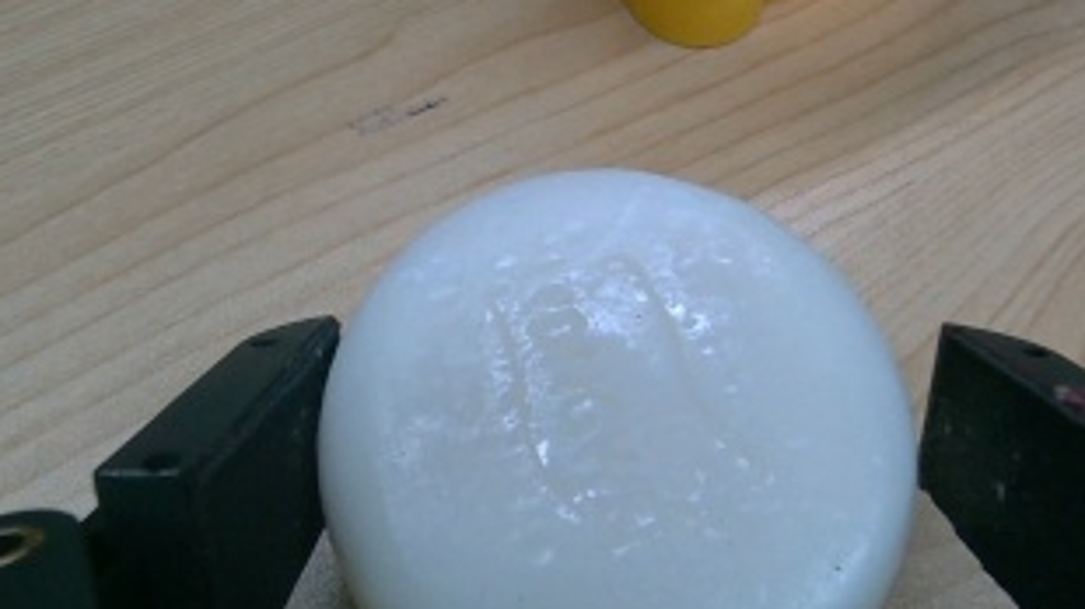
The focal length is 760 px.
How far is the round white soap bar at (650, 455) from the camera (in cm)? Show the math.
Physical size ≈ 5.7 cm
Edge pixels: (323, 455), (911, 455)
Size in the image = 911 − 323 = 588 px
Depth = focal length × physical size / size in the image = 760 × 5.7 / 588 = 7.4 cm
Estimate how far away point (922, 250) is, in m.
0.13
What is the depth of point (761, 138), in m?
0.14
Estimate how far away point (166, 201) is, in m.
0.14
